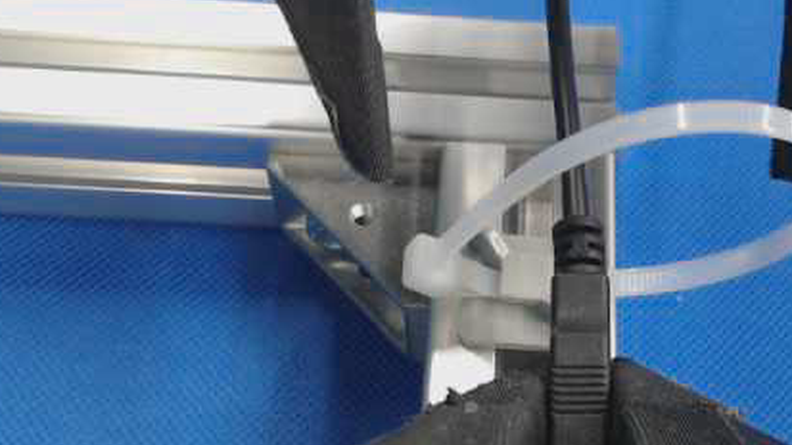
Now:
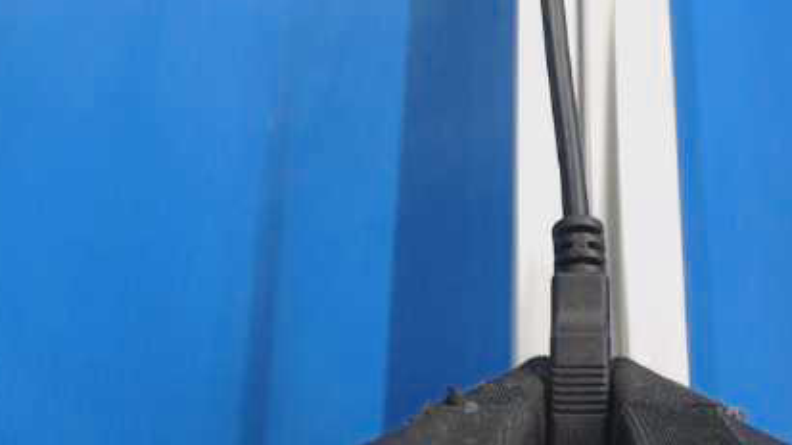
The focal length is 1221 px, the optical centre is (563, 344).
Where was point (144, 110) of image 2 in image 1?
out of view
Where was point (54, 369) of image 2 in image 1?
out of view
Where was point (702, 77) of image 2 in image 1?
out of view
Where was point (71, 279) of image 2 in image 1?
out of view
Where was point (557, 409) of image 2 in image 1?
moved
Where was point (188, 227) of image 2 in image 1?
out of view
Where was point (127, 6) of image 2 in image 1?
out of view
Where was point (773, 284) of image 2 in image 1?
out of view
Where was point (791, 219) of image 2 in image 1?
out of view
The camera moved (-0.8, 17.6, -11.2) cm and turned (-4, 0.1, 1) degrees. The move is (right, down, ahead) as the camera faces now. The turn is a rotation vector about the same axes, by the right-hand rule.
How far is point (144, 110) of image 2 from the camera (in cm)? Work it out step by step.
In image 1: out of view, so can't triangulate
Depth ≈ 25.3 cm
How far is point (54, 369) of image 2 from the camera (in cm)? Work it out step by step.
In image 1: out of view, so can't triangulate
Depth ≈ 22.7 cm
